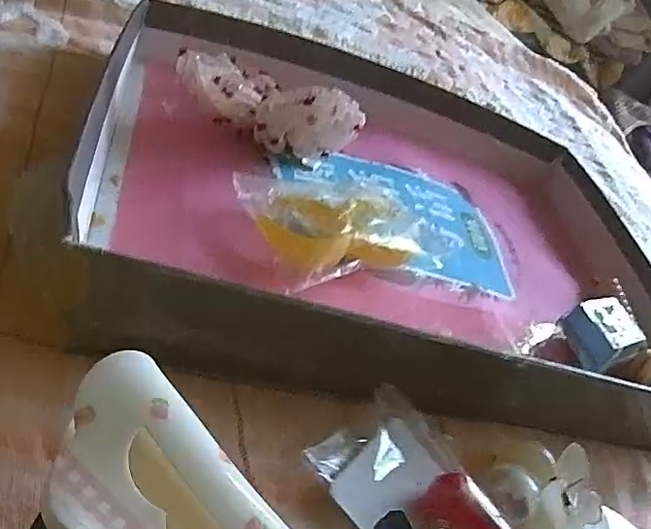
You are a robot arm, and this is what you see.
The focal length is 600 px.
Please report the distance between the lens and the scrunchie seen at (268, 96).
roughly 0.256 metres

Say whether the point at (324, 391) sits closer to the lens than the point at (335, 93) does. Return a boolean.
true

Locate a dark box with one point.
(315, 353)

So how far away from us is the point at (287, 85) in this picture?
roughly 0.344 metres

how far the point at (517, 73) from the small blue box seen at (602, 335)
roughly 0.550 metres

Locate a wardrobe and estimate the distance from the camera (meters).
not in view

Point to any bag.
(336, 227)

